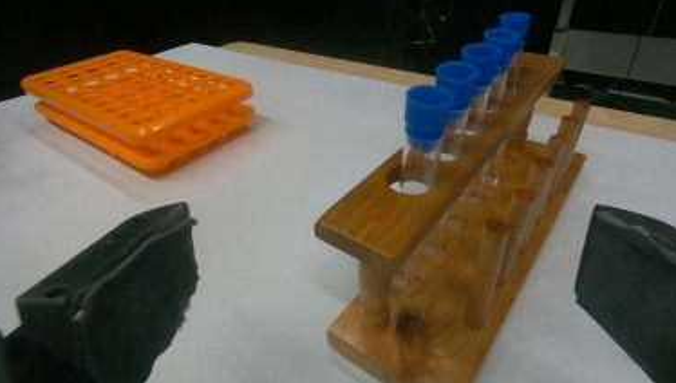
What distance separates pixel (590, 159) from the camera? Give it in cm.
32.3 cm from the camera.

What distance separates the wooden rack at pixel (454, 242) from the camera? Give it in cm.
23.2 cm from the camera.

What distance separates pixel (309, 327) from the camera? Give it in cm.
20.9 cm from the camera.

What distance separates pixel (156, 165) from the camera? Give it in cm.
32.5 cm from the camera.

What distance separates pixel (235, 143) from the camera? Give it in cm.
38.2 cm from the camera.

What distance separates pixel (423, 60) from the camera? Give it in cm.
192.6 cm from the camera.

